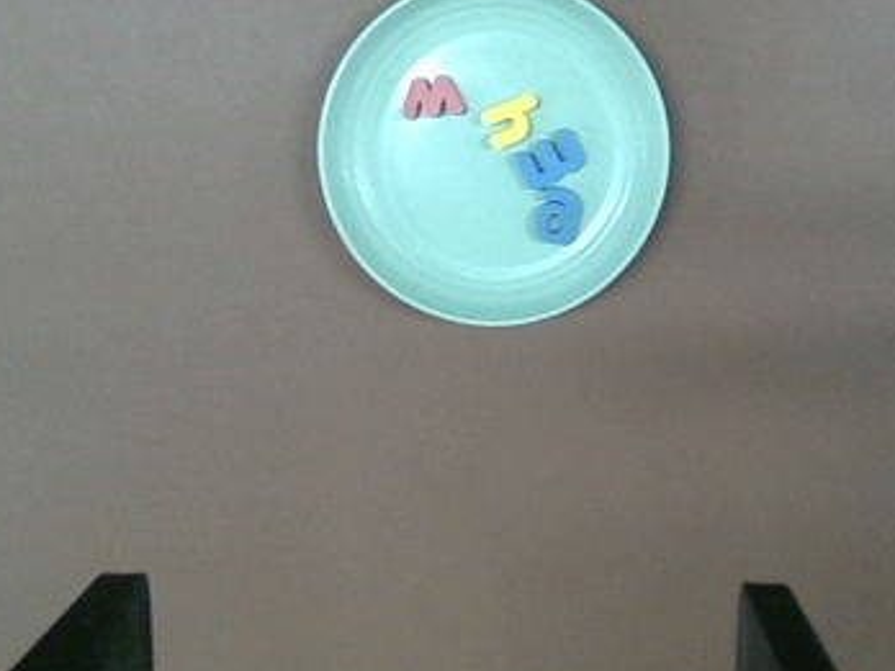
Question: how far the plate located at (492, 122) from gripper fingers
Answer: 44.1 centimeters.

